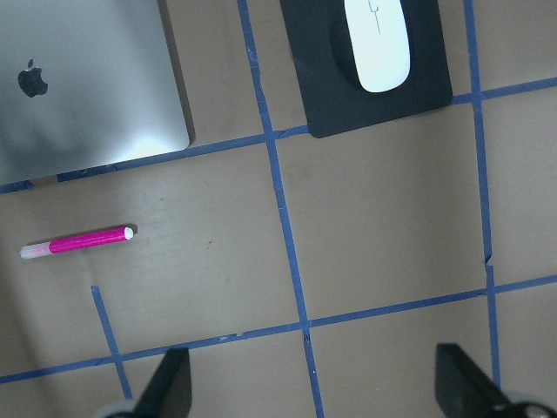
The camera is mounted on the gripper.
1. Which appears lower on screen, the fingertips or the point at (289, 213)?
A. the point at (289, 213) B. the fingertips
B.
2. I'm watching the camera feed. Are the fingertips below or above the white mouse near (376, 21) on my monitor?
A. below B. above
A.
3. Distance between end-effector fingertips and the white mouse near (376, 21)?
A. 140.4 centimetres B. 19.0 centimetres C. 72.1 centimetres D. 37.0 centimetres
D.
